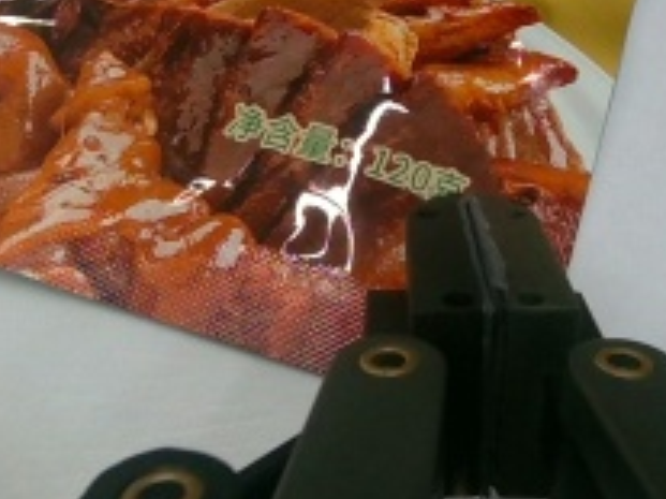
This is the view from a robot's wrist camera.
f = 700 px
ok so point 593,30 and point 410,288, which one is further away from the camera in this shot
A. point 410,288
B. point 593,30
B.

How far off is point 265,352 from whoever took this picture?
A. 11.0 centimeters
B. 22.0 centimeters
A.

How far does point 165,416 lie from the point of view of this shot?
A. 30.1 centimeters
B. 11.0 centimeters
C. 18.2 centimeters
B.

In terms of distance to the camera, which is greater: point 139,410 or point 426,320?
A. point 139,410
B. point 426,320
A.

